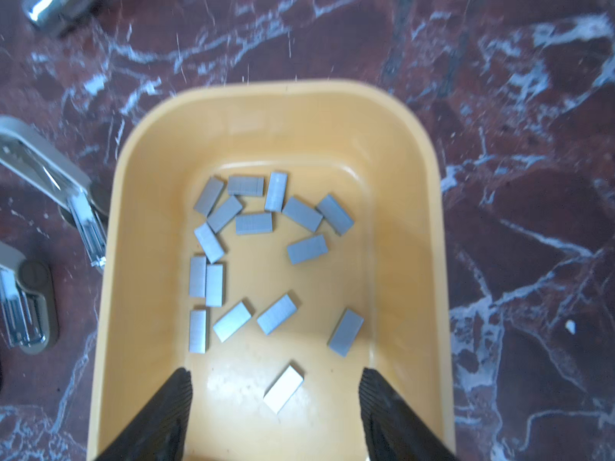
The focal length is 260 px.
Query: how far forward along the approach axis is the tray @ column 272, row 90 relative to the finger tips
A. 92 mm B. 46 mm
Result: A
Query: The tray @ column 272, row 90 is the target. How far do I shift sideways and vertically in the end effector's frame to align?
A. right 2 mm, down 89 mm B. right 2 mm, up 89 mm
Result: B
